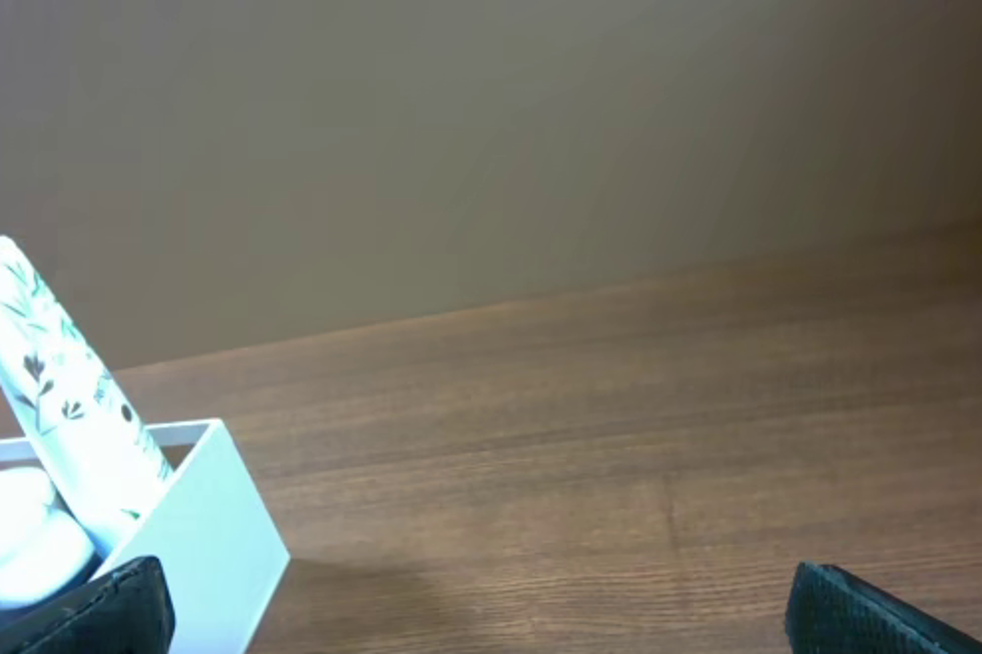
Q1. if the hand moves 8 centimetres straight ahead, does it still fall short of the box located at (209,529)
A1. yes

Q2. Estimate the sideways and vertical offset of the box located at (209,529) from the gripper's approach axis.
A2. left 14.1 centimetres; down 13.5 centimetres

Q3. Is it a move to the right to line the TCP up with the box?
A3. no

